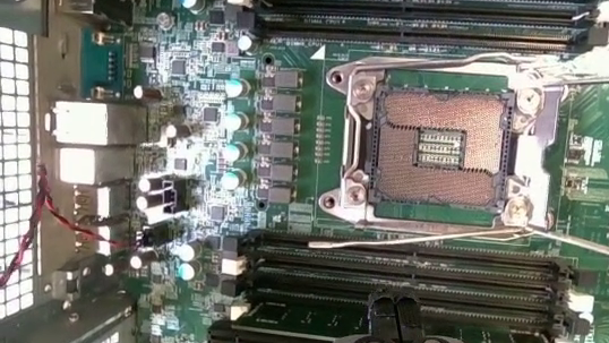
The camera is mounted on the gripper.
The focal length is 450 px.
Input: Should someone behind the camera, looking the same way, grab the empty processor socket at <437, 148> with their right or left hand to avoid reaching across their body?
A. right
B. left
Output: A
Input: After turning this image 90 degrees to the left, is the empty processor socket at <437, 148> in the top or bottom half?
A. bottom
B. top
Output: B
